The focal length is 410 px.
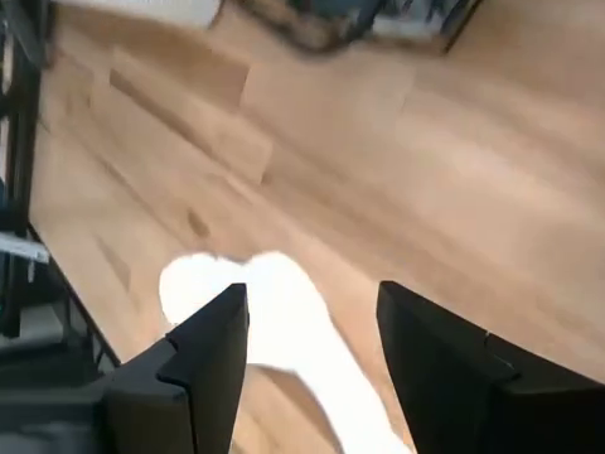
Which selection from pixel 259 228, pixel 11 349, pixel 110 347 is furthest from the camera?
pixel 11 349

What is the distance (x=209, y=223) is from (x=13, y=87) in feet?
1.621

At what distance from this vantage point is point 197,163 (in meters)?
0.381

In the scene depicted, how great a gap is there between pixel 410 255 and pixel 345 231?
4.8 centimetres

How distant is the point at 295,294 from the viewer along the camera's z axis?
30.8 cm

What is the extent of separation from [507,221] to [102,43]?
1.591ft

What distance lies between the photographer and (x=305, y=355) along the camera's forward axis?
30.1 centimetres

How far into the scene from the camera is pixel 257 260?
33.8 cm

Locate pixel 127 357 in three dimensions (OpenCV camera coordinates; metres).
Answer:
(-0.225, 0.168, 0.512)

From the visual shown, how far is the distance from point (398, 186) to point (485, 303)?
8.3cm

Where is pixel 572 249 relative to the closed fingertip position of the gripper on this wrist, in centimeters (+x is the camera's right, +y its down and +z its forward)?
(12.5, -0.8, 9.3)

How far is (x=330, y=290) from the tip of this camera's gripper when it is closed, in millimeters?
190

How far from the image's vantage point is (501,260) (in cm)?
22.3

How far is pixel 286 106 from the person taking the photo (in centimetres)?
30.6

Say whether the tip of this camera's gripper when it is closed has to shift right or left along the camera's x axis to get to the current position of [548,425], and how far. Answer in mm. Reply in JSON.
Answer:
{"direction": "right", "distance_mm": 25}

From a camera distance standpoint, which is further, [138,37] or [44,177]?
[44,177]

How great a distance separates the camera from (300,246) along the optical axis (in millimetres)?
310

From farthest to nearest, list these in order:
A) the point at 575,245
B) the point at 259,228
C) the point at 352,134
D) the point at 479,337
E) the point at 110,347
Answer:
1. the point at 110,347
2. the point at 259,228
3. the point at 352,134
4. the point at 575,245
5. the point at 479,337

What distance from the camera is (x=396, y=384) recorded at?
0.303ft

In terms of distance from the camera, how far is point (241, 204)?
0.348 m

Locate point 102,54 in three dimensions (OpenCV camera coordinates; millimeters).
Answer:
(-242, -209, 481)

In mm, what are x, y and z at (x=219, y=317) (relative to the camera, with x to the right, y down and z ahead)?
(-17, 18, 82)

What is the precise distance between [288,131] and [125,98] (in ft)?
0.830

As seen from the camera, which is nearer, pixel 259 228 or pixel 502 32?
pixel 502 32

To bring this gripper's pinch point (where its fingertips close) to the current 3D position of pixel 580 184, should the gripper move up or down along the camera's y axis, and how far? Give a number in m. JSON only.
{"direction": "up", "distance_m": 0.039}

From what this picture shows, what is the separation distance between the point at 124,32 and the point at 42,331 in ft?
9.885

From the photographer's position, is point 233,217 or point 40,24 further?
point 40,24
